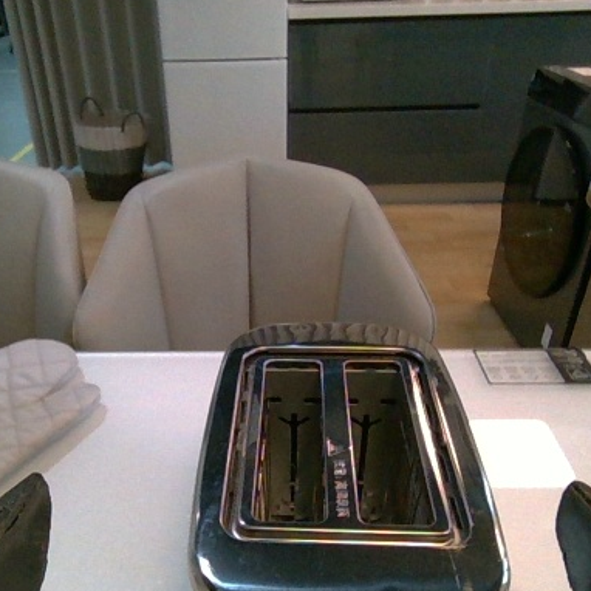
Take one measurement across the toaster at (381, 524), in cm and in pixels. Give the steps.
Physical size ≈ 15.1 cm
Edge pixels: (191, 524), (498, 524)
Size in the image = 498 - 191 = 307 px
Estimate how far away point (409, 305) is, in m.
0.840
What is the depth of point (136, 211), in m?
0.862
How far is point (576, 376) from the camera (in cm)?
73.0
